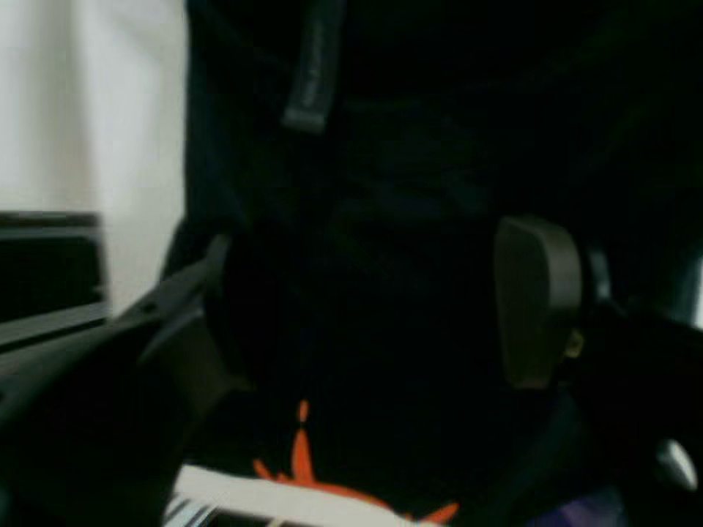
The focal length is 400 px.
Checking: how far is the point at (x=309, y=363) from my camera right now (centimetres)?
15.5 centimetres

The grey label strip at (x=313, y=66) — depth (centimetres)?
13.4 centimetres

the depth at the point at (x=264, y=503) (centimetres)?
17.8 centimetres

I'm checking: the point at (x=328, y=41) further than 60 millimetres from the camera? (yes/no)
yes

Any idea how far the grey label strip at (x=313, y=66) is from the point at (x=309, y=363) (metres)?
0.105 metres

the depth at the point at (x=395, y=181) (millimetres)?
136 millimetres

